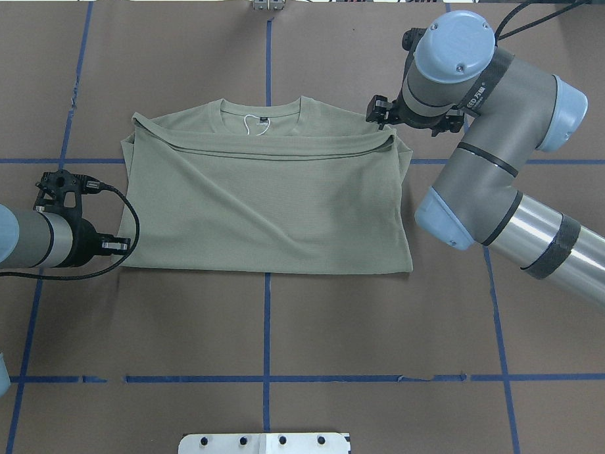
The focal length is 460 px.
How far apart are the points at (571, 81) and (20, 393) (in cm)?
120.6
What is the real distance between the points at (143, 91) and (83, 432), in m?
0.64
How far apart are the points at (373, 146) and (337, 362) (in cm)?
40.8
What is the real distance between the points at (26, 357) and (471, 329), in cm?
75.2
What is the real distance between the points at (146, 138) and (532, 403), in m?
0.82
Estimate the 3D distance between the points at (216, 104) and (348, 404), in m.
0.61
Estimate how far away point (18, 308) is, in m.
0.79
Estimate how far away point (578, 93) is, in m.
0.50
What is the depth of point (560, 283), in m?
0.51
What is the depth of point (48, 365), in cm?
76.2
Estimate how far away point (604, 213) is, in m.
0.86
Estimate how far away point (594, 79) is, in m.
0.98
